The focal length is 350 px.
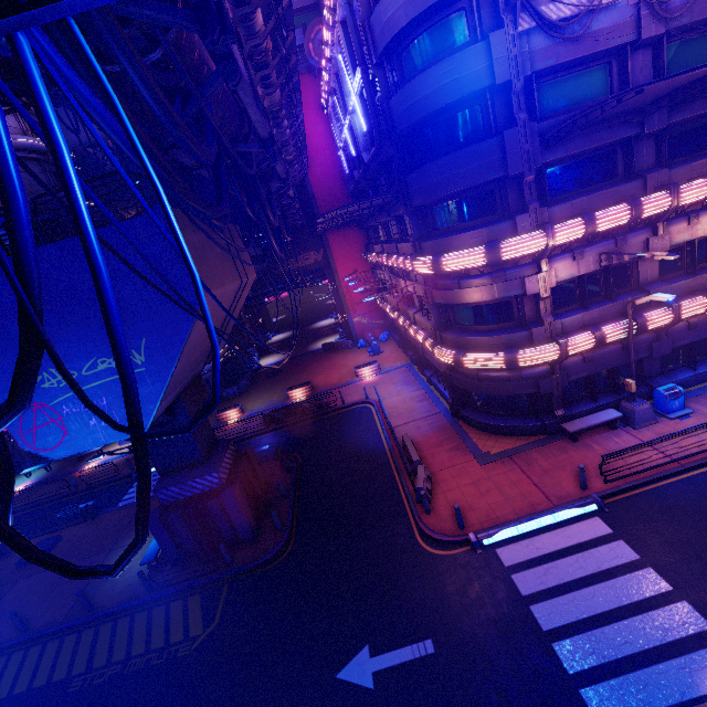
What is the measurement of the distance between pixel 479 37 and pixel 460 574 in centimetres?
1845

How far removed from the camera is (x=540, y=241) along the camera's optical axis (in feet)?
44.2

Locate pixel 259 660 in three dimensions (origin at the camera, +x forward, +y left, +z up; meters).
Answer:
(11.29, 3.02, -9.79)

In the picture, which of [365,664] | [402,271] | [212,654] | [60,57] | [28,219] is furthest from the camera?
[402,271]

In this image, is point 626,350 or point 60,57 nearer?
point 60,57

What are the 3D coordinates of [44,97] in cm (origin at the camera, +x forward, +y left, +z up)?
(154, 134, 111)

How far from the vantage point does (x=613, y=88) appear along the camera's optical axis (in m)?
13.5

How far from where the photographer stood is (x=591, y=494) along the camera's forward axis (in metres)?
13.1

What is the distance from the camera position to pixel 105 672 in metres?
12.4

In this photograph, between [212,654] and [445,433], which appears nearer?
[212,654]

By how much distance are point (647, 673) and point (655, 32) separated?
64.5 feet

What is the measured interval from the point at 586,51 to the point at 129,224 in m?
16.4

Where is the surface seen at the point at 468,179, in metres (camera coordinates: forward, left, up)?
(13.83, -4.52, 6.81)

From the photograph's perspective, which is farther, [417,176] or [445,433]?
[445,433]

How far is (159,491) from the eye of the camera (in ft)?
50.9

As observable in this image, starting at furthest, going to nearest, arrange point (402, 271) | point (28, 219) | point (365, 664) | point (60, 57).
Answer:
point (402, 271), point (365, 664), point (60, 57), point (28, 219)

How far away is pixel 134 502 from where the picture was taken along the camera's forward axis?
22234mm

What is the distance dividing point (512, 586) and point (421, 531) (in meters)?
3.71

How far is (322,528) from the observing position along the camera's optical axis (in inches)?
621

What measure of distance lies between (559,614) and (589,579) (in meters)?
1.53

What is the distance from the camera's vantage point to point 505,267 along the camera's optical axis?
14875mm

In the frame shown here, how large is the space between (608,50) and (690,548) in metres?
16.9

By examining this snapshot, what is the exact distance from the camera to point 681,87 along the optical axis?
11.5m
